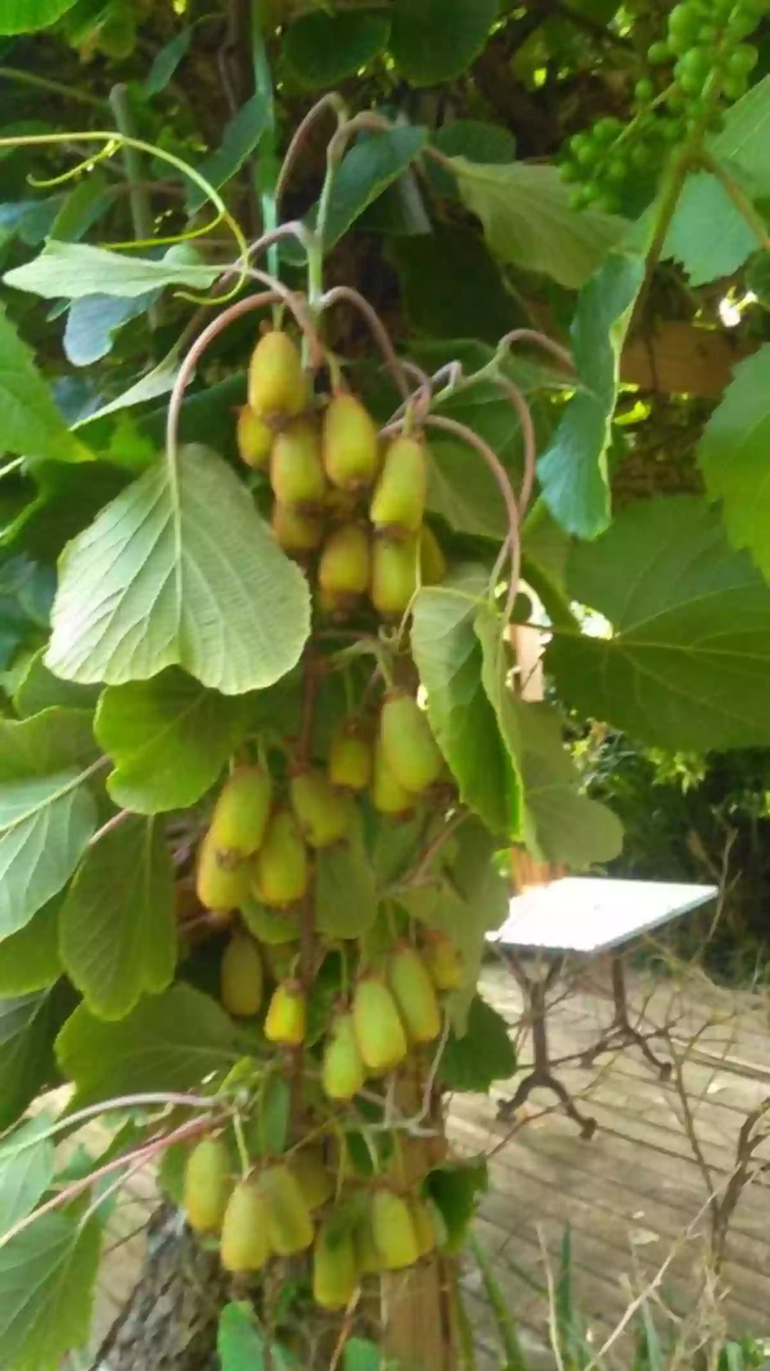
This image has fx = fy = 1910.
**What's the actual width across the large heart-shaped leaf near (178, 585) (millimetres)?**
121 mm or so.

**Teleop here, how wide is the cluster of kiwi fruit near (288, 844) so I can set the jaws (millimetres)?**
Looks like 134 mm.

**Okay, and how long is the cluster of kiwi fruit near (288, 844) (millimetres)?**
About 494 mm.

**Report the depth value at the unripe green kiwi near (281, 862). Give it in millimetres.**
Maybe 974 mm.

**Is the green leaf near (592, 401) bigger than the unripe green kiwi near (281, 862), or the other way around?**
The green leaf is the larger one.

